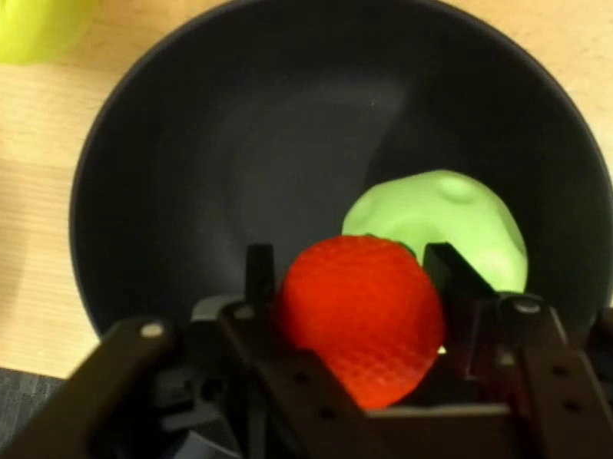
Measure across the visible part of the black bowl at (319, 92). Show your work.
Physical size ≈ 14.7 cm
Edge pixels: (81, 161), (601, 156)
Size in the image = √((601 − 81)² + (161 − 156)²) = 520 px
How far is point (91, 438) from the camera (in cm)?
8.6
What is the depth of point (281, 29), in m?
0.17
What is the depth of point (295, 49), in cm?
18.3
